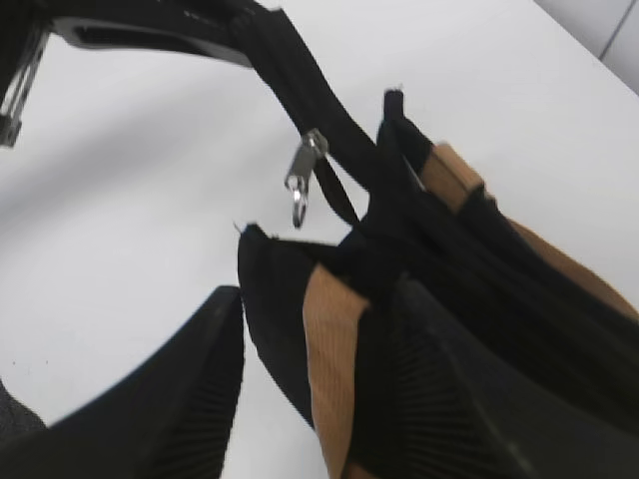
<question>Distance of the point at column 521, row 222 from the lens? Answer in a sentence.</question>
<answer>The depth is 16.2 inches.</answer>
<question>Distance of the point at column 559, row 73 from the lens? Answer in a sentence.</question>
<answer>The depth is 18.7 inches.</answer>
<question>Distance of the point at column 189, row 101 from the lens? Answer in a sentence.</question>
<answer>The depth is 19.6 inches.</answer>
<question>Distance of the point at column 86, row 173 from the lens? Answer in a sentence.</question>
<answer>The depth is 18.7 inches.</answer>
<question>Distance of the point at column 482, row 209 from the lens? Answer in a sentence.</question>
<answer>The depth is 9.1 inches.</answer>
